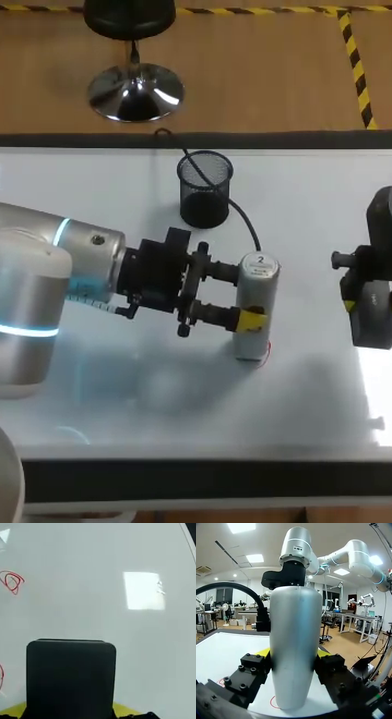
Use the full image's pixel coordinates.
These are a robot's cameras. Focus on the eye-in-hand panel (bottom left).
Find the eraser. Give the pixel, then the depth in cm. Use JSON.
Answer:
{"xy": [70, 696], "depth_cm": 8.4}

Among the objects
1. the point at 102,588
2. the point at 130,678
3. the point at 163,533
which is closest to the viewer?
the point at 130,678

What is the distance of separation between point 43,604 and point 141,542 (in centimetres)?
19.9

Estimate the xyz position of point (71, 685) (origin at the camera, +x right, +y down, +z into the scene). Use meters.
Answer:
(-0.014, 0.035, 0.085)

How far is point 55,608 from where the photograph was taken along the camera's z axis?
22.9cm

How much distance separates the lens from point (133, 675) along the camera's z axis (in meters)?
0.215

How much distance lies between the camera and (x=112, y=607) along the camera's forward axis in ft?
0.767

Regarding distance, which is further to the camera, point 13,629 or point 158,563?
point 158,563

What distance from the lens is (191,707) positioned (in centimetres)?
20.9

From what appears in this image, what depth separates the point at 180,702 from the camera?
20.9 cm

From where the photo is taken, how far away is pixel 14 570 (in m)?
0.241

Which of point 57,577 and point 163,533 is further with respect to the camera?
point 163,533

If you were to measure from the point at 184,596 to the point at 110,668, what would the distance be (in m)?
0.218

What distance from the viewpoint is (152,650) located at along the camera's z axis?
0.224 meters

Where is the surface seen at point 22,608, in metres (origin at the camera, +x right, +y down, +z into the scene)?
(-0.112, -0.022, 0.227)

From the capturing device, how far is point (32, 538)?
25.7 centimetres

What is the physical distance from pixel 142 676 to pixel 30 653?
0.576 feet

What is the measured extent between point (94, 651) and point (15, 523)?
328 mm
